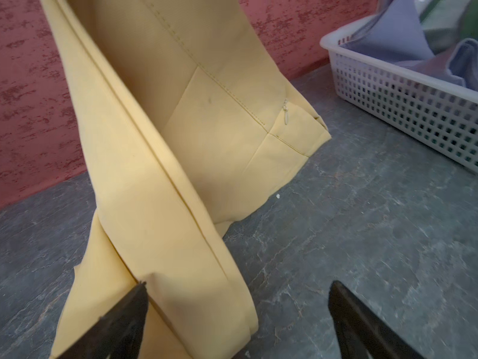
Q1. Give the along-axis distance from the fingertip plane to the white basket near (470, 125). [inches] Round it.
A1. Around 7 in to go.

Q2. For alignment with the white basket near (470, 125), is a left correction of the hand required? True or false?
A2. False

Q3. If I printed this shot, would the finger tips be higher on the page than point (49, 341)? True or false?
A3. True.

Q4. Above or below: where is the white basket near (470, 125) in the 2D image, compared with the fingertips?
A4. In the 2D image, the white basket near (470, 125) is above the fingertips.

